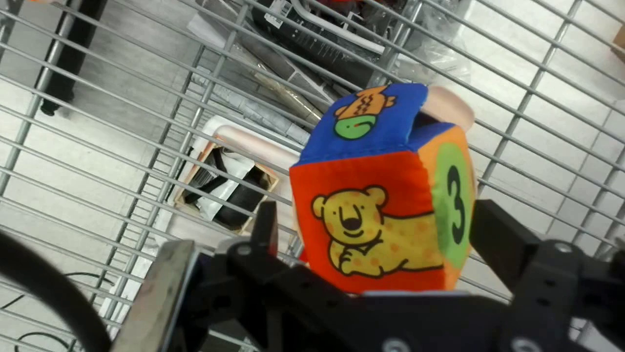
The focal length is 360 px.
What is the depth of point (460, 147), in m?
0.199
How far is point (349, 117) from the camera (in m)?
0.206
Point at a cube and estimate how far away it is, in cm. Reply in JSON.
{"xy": [373, 195], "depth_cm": 17.8}
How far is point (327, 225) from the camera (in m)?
0.198
